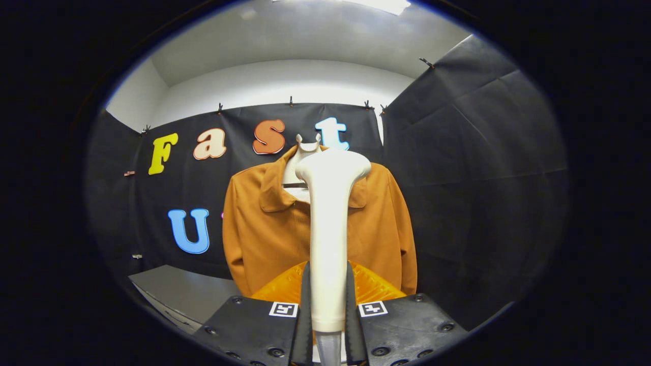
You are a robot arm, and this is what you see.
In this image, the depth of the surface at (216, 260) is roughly 28 inches.
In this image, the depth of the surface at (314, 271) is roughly 4 inches.
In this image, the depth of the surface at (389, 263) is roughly 13 inches.
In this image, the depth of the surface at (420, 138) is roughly 31 inches.
